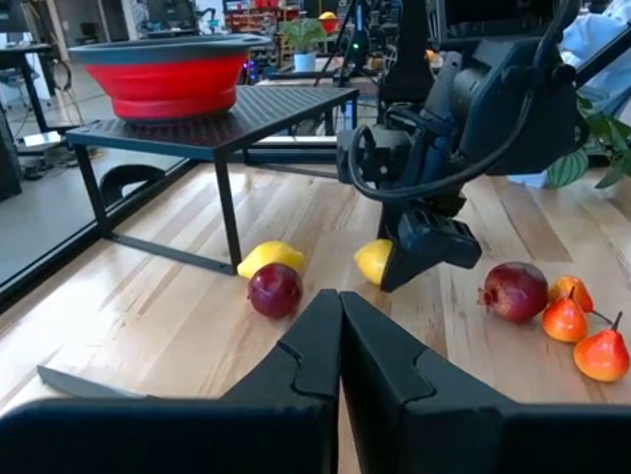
Width-wise, the fruit located at 274,288 comes in at 4.6cm.
The direct distance between the yellow lemon located at 274,252 and the fruit located at 274,288 works out to 6.2cm.
